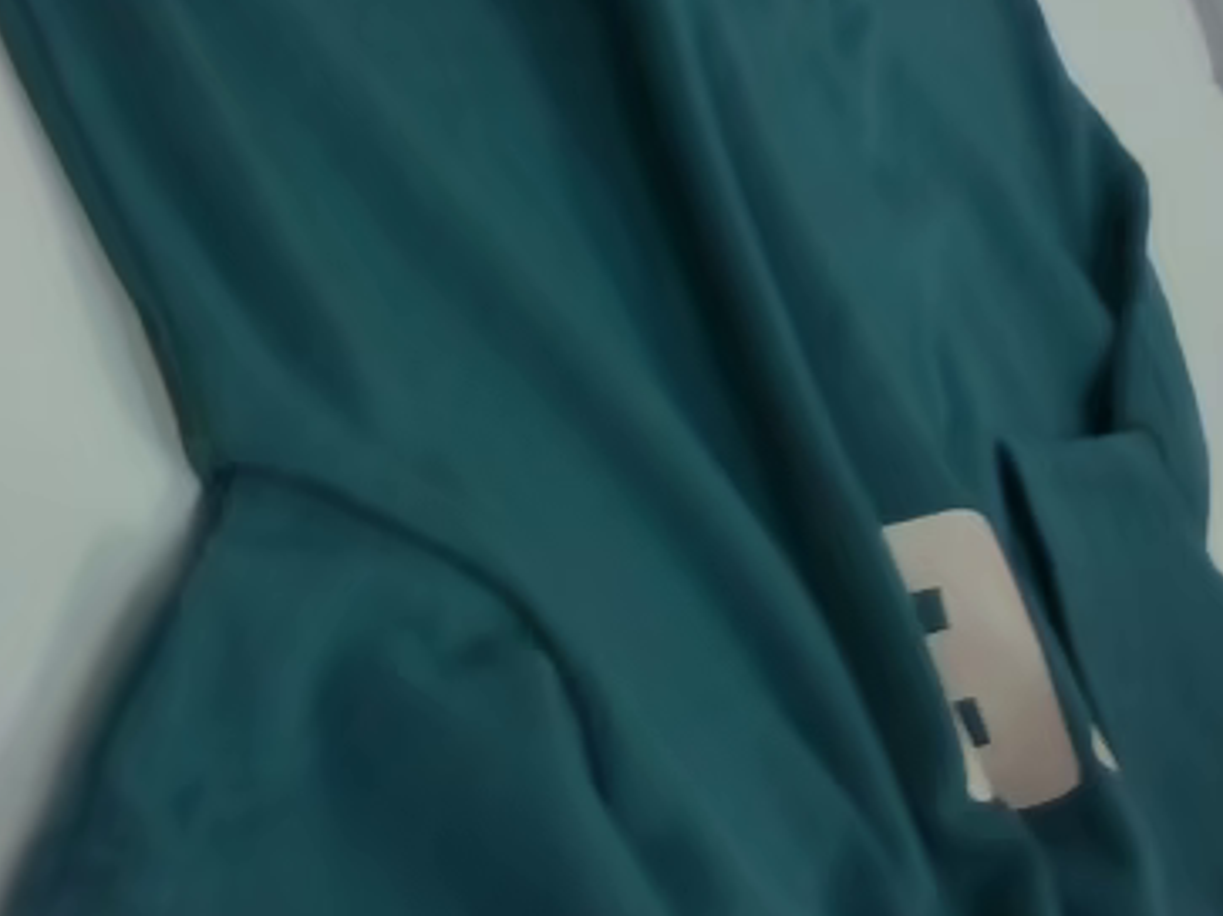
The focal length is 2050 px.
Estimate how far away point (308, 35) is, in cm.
29.0
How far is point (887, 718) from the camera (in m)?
0.35
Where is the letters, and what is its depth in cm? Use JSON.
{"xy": [978, 661], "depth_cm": 36.1}
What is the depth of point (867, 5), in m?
0.51
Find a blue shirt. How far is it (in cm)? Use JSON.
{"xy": [668, 547], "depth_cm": 31.8}
